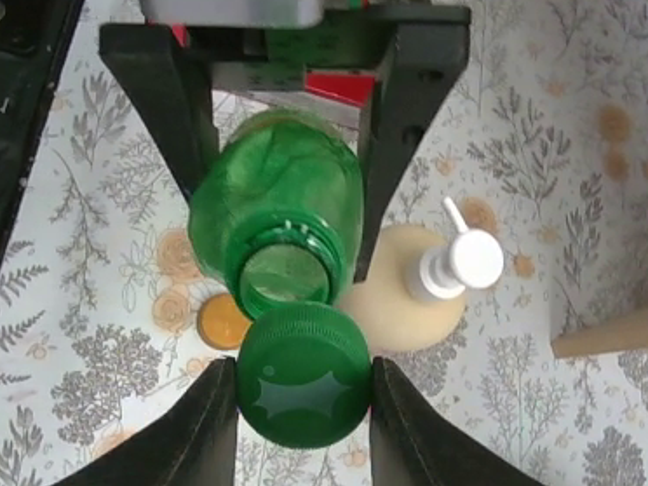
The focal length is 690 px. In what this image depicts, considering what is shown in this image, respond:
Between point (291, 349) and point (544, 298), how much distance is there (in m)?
0.474

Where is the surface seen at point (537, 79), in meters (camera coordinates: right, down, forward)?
(0.189, -0.144, 0.619)

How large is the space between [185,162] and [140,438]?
0.159m

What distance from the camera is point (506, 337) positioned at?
549 millimetres

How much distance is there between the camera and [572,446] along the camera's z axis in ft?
1.788

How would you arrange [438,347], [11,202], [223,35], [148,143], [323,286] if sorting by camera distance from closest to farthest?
[323,286] < [223,35] < [11,202] < [148,143] < [438,347]

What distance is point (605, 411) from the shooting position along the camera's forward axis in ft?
1.846

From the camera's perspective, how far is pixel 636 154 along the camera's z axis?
2.084ft

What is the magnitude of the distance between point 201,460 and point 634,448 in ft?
1.858

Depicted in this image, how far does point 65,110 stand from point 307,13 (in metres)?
0.374

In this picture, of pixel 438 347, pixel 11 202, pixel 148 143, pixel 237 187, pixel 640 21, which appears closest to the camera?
pixel 237 187

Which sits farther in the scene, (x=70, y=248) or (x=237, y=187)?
(x=70, y=248)

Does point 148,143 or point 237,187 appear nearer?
point 237,187

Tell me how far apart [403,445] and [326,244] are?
8.8 cm

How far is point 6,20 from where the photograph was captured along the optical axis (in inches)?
18.84

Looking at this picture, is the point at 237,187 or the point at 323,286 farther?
the point at 237,187

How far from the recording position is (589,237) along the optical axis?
23.53 inches

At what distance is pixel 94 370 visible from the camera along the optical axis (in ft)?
1.465

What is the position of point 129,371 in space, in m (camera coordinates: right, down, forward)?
(-0.131, 0.087, 0.453)

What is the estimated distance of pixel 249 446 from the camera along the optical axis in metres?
0.466

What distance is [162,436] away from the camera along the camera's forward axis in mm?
97

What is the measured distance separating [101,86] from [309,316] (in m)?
0.407

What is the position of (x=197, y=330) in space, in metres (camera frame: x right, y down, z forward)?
(-0.088, 0.061, 0.472)
